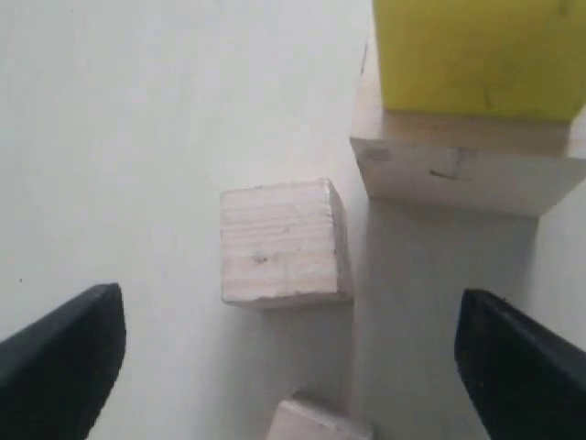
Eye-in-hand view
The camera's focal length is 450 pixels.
[request] After swapping the small wood cube at (x=299, y=419) with the yellow cube at (x=507, y=59), is the small wood cube at (x=299, y=419) on the left or right side of the yellow cube at (x=507, y=59), as seen by the camera?
[reply] Right
[request] If this were one lens of a stereo pair, which would show the larger disparity between left and right images: the yellow cube at (x=507, y=59) or the small wood cube at (x=299, y=419)?
[reply] The yellow cube
[request] Which thirds line would the yellow cube at (x=507, y=59) have to cross the centre of the frame to reach: right or left?
[reply] Left
[request] Pulled directly away from the camera, would the slightly smaller wood cube at (x=284, y=231) lead the way ahead of the yellow cube at (x=507, y=59)?
[reply] Yes
